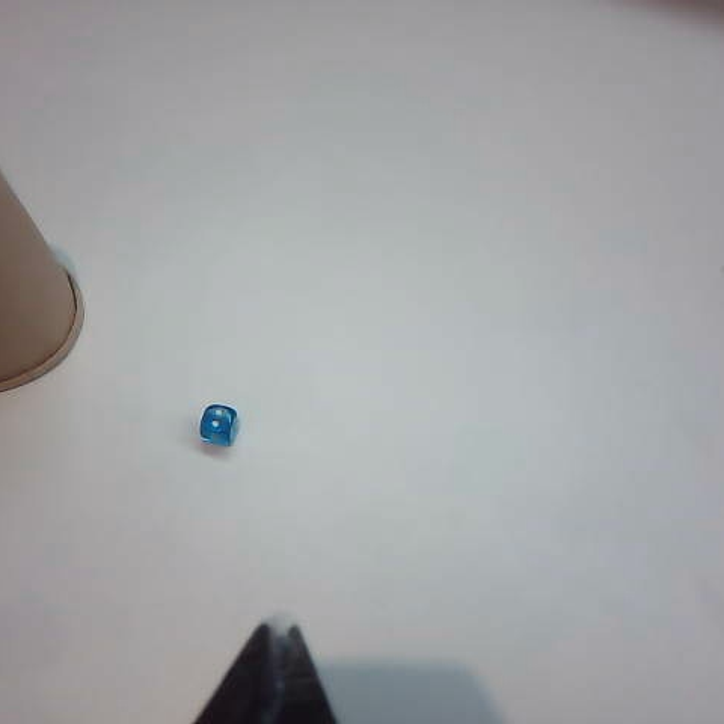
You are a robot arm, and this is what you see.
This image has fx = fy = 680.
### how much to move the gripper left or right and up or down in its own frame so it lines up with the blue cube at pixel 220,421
0.038 metres to the left, 0.069 metres down

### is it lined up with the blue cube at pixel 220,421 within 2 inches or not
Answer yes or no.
No

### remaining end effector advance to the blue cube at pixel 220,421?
Approx. 0.140 metres

